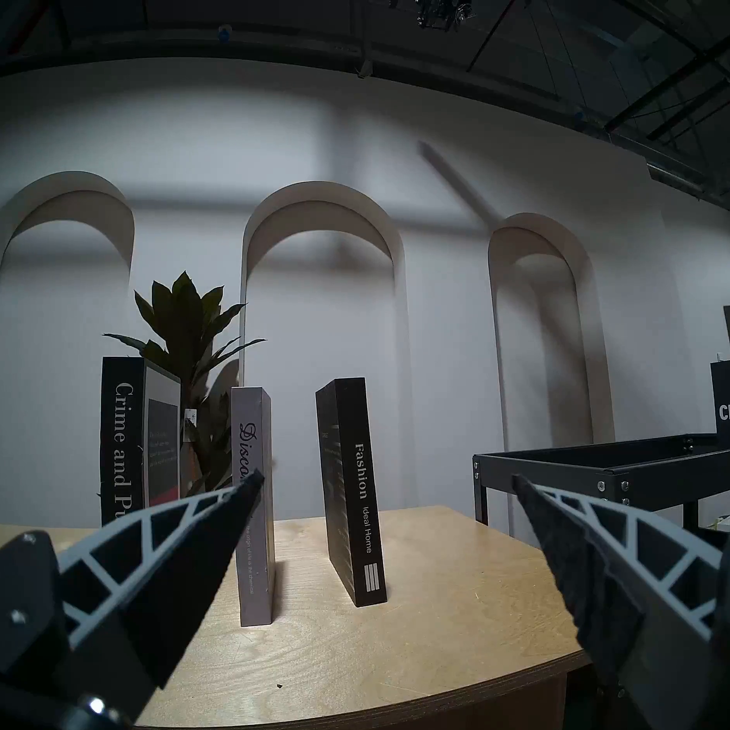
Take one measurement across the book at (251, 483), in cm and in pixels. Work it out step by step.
True span ~ 23.9 cm
Edges: (249, 386), (255, 625)
Span in pixels = sqrt((255 - 249)**2 + (625 - 386)**2) = 239 px
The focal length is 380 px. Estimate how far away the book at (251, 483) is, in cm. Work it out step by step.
Distance = focal length * true span / span in pixels = 380 * 23.9 / 239 = 38.0 cm
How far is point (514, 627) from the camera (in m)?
0.33
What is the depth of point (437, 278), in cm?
196.4
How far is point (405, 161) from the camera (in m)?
2.01
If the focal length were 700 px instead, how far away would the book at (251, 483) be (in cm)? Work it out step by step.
Distance = focal length * true span / span in pixels = 700 * 23.9 / 239 = 70.0 cm
